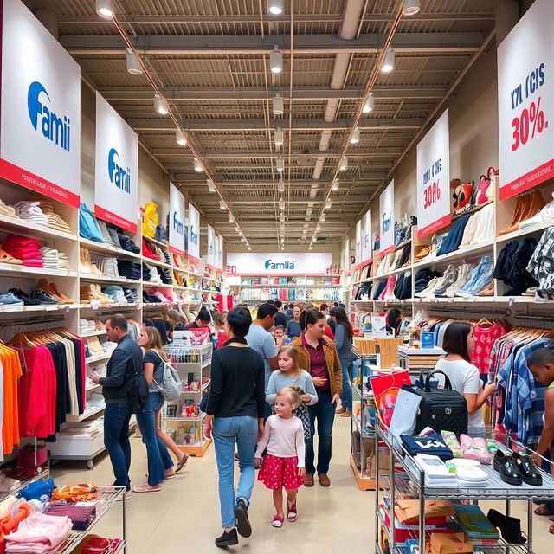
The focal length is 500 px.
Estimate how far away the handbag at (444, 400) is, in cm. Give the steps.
Edge pixels: (440, 372), (440, 433)
Real size: about 33.0 cm
Apparent size = 433 - 372 = 61 px
Depth = focal length * real size / apparent size = 500 * 33.0 / 61 = 270.5 cm
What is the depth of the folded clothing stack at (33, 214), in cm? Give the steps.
Edge pixels: (14, 209), (46, 216)
Real size: about 32.0 cm
Apparent size = sqrt((46 - 14)^2 + (216 - 209)^2) = 33 px
Depth = focal length * real size / apparent size = 500 * 32.0 / 33 = 484.8 cm
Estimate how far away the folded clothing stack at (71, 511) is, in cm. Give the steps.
Edge pixels: (44, 512), (96, 514)
Real size: about 25.5 cm
Apparent size = sqrt((96 - 44)^2 + (514 - 512)^2) = 52 px
Depth = focal length * real size / apparent size = 500 * 25.5 / 52 = 245.2 cm
